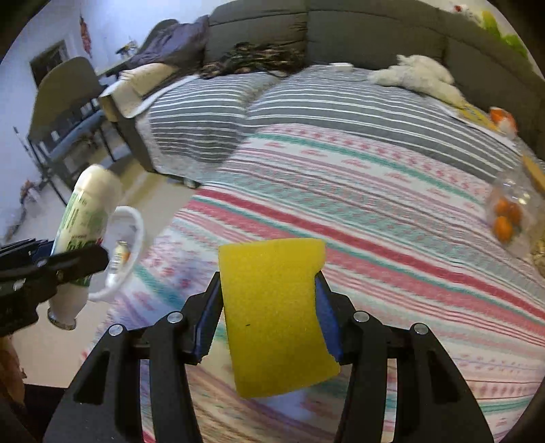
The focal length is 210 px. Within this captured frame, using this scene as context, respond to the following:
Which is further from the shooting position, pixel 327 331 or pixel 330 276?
pixel 330 276

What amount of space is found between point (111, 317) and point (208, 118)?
50.4cm

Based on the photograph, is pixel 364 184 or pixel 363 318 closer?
pixel 363 318

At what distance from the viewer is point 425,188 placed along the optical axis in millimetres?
251

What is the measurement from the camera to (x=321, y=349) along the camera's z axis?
9.9 centimetres

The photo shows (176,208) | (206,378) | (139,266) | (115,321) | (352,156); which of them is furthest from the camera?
(176,208)

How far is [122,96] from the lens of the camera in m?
0.58

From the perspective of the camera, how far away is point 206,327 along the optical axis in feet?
0.26

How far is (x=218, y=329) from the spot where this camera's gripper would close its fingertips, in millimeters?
99

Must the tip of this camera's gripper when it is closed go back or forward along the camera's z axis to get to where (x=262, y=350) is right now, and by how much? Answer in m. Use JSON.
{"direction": "back", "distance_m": 0.034}

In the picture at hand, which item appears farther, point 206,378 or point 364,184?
point 364,184

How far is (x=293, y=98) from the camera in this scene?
15.68 inches

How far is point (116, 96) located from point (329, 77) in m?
0.80

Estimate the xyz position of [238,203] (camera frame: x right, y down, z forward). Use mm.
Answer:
(-41, -29, 280)

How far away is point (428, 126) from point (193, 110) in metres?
0.58

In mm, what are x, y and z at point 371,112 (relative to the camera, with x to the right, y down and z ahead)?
(201, -219, 330)

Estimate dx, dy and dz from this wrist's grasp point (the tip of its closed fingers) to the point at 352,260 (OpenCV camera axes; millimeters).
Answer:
(88, 2, 80)

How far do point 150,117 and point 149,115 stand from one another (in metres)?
0.01

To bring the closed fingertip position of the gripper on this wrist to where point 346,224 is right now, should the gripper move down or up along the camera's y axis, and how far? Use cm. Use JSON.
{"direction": "up", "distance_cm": 3.7}

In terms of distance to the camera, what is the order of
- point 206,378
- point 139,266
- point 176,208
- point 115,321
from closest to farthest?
point 206,378, point 115,321, point 139,266, point 176,208

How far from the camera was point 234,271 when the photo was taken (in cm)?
11.1

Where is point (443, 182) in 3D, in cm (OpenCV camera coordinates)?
(28.7, -7.0, 25.0)

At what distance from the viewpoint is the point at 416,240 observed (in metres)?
0.21

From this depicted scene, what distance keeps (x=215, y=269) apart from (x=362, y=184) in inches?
8.85

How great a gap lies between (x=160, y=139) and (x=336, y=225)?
703mm

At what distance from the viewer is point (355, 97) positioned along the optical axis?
13.86 inches

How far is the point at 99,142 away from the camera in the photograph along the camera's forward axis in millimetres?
1709
